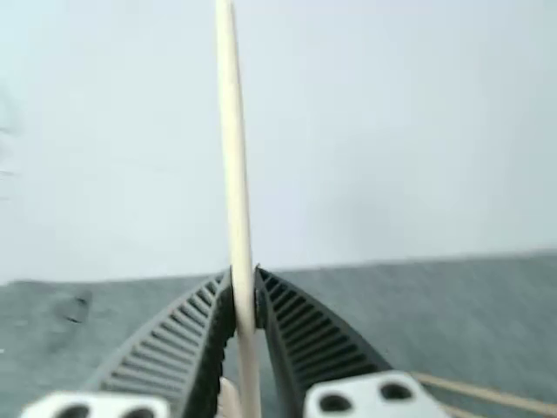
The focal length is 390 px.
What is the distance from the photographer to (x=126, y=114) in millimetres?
433

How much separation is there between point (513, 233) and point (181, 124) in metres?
0.424

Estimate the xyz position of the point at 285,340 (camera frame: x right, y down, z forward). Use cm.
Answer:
(0.2, 3.1, 9.3)

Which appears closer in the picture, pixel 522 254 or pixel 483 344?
pixel 483 344

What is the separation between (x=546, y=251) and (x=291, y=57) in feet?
1.326

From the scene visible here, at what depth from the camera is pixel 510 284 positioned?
46.9 centimetres

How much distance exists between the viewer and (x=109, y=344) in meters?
0.455

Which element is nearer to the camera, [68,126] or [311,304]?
[311,304]

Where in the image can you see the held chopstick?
(229,131)

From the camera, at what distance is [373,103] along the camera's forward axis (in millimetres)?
400

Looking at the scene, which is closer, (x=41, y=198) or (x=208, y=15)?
(x=208, y=15)

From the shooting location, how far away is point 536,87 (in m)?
0.380

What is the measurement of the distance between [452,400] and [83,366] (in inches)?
15.18

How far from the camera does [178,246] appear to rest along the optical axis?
545 mm

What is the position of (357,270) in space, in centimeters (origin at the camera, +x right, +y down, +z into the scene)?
(10.6, 8.0, 50.8)

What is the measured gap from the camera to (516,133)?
41.2cm

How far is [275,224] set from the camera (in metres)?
0.505

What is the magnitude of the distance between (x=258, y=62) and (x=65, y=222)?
34.6cm
